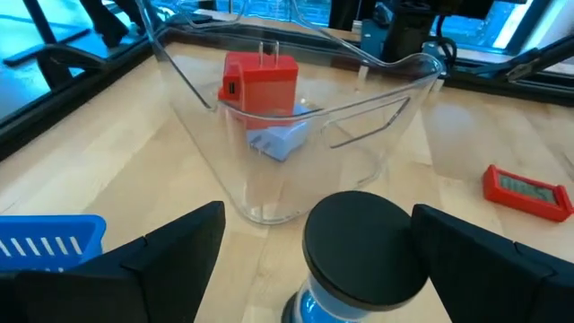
**Question:** Which image half, right or left, should the arm drop a lid in so it shares a side with the part of the blue basket near x=48, y=242?
**Answer:** Left.

**Question:** If the blue basket near x=48, y=242 were slid straight up to the top edge of the photo, would it still be in the right half?
**Answer:** No.

